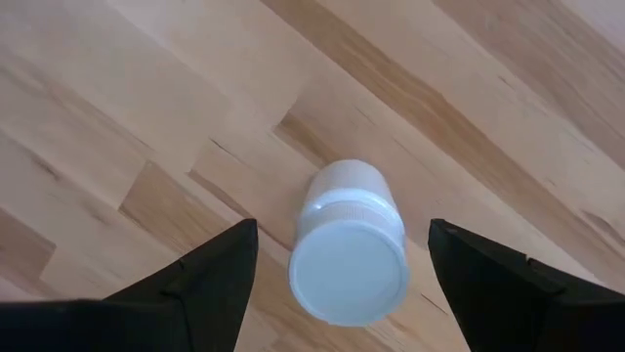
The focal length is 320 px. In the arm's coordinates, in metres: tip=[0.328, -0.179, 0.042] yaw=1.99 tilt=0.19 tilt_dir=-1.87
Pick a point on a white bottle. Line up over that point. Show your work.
White bottle: at (348, 268)
Where the gripper would land: (348, 230)
Gap right in the picture ~ 0.002 m
Gap up in the picture ~ -0.004 m
Picture right, in the arm's axes = (cos(yaw), sin(yaw)) = (cos(1.99), sin(1.99)) = (-0.407, 0.913)
Picture up, in the arm's axes = (-sin(yaw), cos(yaw)) = (-0.913, -0.407)
Move = gap right * picture right + gap up * picture up = 0.002 * (-0.407, 0.913) + (-0.004) * (-0.913, -0.407) = (0.003, 0.003) m
Goal = tip + move = (0.328, -0.179) + (0.003, 0.003) = (0.331, -0.176) m
Length of the move = sqrt(0.003**2 + 0.003**2) = 0.004 m
Already lined up (within 0.02 m)? 0.004 < 0.02, so yes
